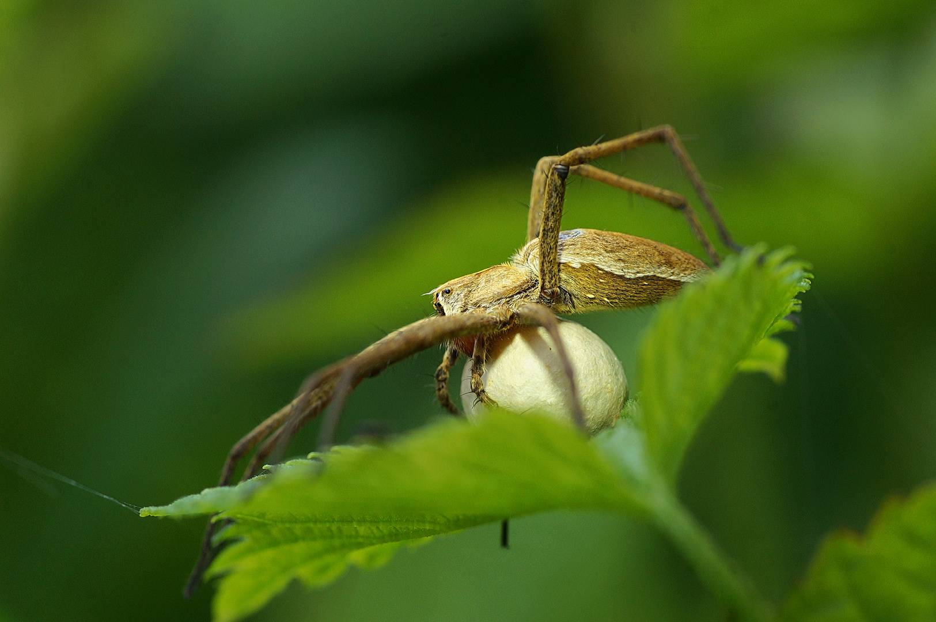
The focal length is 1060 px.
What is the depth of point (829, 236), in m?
0.068
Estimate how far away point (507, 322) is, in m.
0.053
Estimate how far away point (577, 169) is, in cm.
6.0
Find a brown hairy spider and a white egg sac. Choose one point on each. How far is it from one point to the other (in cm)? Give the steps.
Brown hairy spider: pixel (506, 301), depth ≈ 5.4 cm
White egg sac: pixel (546, 378), depth ≈ 4.9 cm
Gap in the image plane ≈ 0.4 cm
Depth gap = 5.4 - 4.9 = 0.5 cm
Distance = √(gap in the image plane² + depth gap²) = √(0.4² + 0.5²) = 0.6 cm
